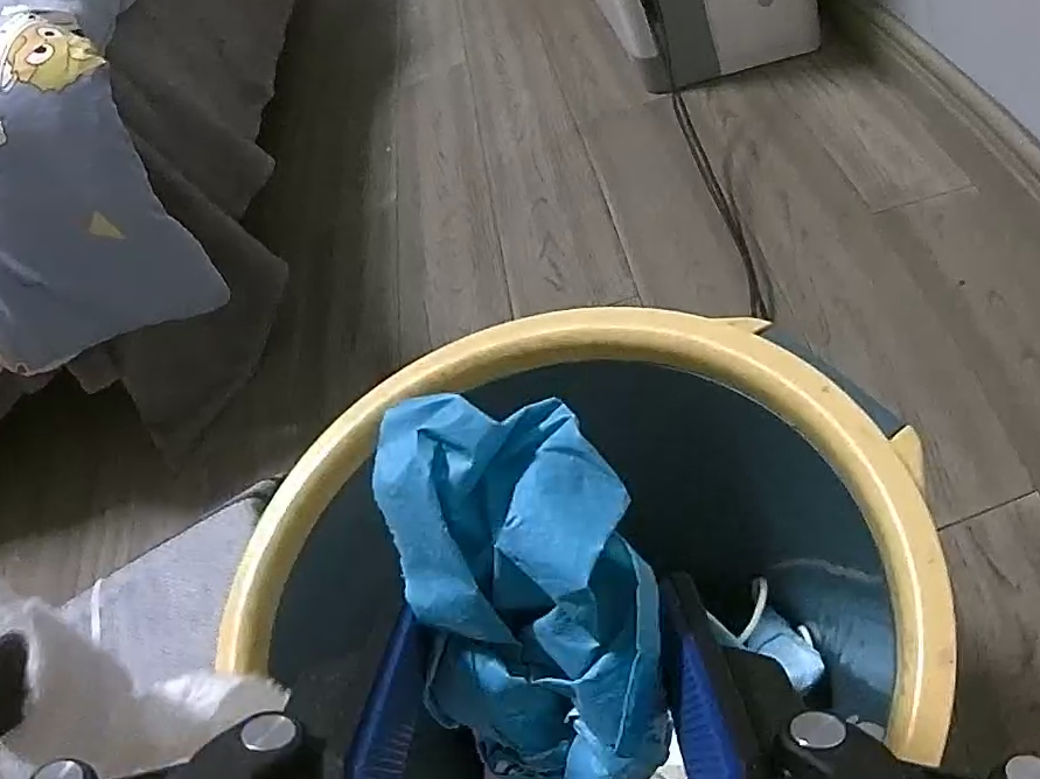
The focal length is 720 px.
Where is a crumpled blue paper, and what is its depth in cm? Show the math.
Location: (530, 584)
Edge pixels: (432, 633), (656, 579)
Apparent size = √((656 - 432)² + (633 - 579)²) = 230 px
Real size ≈ 3.5 cm
Depth = focal length × real size / apparent size = 720 × 3.5 / 230 = 11.0 cm
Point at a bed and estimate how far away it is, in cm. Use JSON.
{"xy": [5, 153], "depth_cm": 44.0}
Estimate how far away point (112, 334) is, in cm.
57.5
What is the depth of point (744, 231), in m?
0.634
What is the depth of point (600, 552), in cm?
9.9
